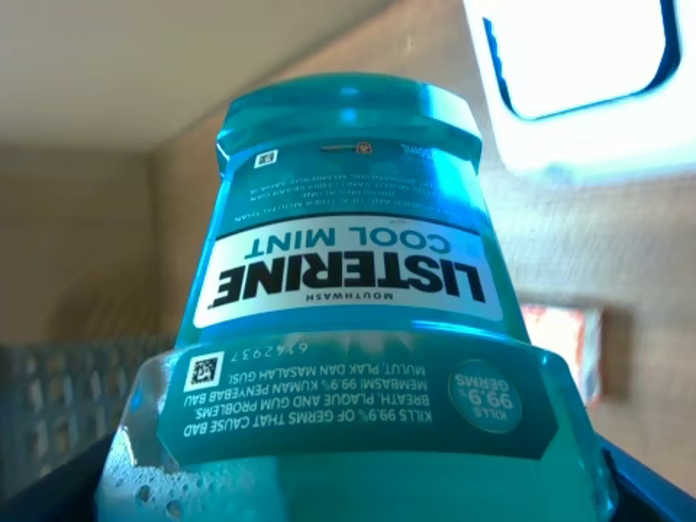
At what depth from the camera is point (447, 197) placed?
9.5cm

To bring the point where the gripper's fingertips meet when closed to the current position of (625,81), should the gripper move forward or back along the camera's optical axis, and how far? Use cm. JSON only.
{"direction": "forward", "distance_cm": 7.8}

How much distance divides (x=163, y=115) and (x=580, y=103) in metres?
0.56

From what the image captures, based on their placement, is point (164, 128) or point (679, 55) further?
point (164, 128)

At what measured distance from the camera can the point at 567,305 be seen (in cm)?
26.5

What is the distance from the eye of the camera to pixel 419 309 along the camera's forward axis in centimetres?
7.7

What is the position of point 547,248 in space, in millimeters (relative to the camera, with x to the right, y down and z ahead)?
(117, -7, 272)

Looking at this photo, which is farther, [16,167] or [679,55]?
[16,167]

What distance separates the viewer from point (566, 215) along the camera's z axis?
261 mm

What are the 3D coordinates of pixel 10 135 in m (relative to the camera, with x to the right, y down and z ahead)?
(-0.490, -0.182, 0.689)

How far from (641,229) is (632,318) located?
4.6 centimetres

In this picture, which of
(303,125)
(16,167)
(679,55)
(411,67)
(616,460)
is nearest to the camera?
(616,460)

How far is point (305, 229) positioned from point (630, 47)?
15.6cm

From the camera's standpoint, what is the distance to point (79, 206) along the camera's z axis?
775 millimetres

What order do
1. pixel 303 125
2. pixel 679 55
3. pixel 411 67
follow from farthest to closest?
1. pixel 411 67
2. pixel 679 55
3. pixel 303 125

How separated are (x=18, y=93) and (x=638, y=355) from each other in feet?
2.11

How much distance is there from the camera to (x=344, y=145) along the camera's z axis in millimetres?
100

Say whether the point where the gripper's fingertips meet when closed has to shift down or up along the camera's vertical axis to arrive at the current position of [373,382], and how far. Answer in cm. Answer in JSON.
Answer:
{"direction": "up", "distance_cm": 1.9}

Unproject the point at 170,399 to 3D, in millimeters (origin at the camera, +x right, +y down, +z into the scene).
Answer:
(-25, 19, 66)

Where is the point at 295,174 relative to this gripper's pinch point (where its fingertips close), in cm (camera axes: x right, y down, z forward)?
(-1.3, -5.2, 0.2)

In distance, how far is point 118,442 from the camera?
0.218 ft

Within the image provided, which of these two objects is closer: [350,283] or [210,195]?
[350,283]

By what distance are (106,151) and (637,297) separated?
79.6 centimetres

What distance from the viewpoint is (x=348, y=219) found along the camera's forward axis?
0.09m

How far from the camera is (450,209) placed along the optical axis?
9.3 centimetres

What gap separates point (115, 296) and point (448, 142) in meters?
0.81

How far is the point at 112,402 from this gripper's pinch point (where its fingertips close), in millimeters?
421
